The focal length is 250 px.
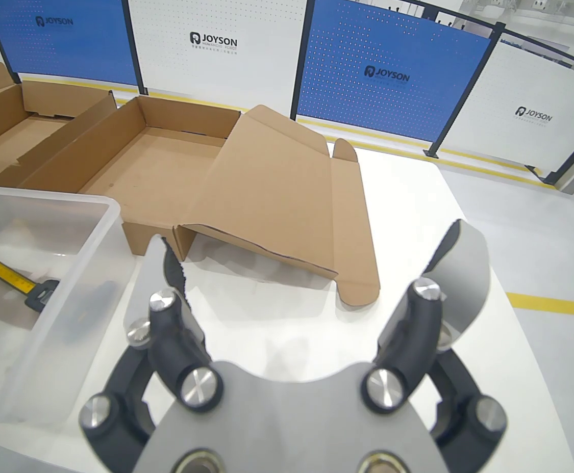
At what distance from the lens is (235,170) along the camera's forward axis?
1.188 ft

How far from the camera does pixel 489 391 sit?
0.261 meters

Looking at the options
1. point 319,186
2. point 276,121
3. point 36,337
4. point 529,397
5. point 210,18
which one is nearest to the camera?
point 36,337

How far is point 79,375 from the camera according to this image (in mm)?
221

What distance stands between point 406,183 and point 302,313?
0.378 meters

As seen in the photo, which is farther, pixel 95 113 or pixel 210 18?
pixel 210 18

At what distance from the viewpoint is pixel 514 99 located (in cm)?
191.4

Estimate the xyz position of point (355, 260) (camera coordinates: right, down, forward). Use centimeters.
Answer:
(9.9, 3.5, 35.2)

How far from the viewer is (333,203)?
0.424 metres

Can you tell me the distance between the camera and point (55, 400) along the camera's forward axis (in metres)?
0.192

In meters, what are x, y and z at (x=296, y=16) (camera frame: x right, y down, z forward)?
(0.073, -1.726, 1.762)

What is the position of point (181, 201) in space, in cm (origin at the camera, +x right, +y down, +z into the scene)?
(-16.7, -5.6, 38.7)

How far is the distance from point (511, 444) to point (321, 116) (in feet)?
8.322

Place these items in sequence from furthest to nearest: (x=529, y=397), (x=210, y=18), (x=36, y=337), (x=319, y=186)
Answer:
(x=210, y=18) > (x=319, y=186) > (x=529, y=397) > (x=36, y=337)

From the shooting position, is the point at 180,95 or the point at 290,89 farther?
the point at 180,95

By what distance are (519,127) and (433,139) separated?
781mm

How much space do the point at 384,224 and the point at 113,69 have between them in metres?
3.024

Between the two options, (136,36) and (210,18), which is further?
(136,36)

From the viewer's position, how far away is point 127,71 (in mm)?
2211

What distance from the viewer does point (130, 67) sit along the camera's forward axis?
2180 millimetres

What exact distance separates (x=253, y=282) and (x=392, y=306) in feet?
0.600

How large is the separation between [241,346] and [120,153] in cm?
41.8

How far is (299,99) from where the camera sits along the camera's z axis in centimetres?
224.3
